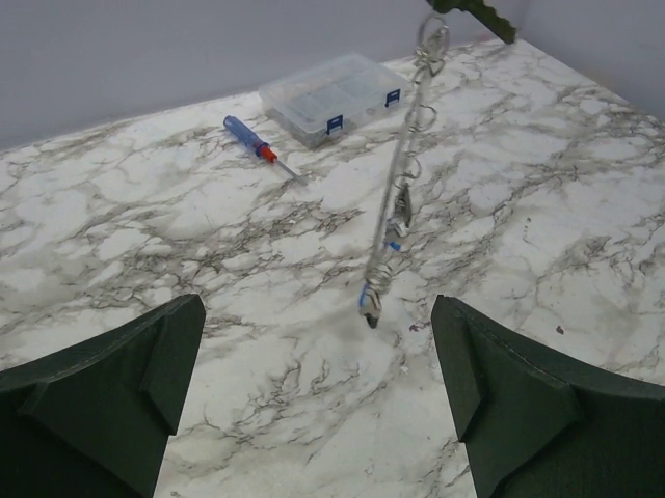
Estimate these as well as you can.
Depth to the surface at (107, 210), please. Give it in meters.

Approximately 0.508 m

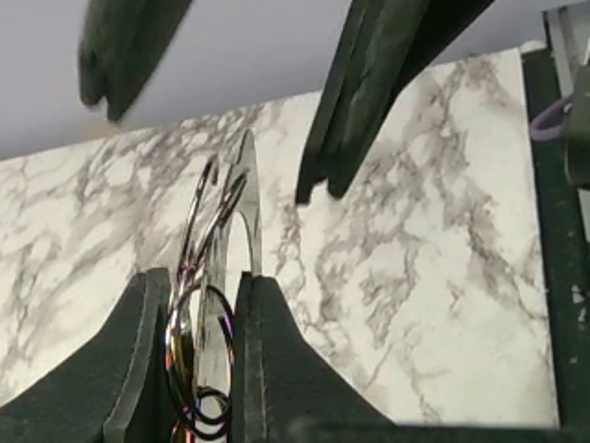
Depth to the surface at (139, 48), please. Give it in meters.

Approximately 0.112 m

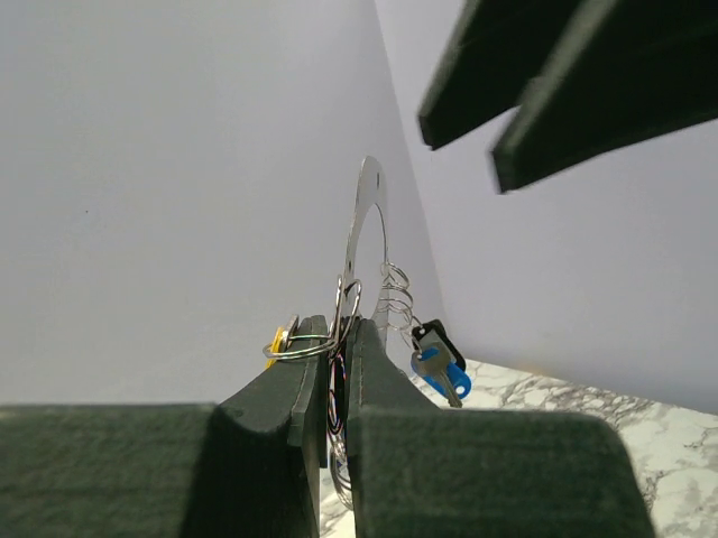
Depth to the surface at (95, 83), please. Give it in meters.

Approximately 0.619 m

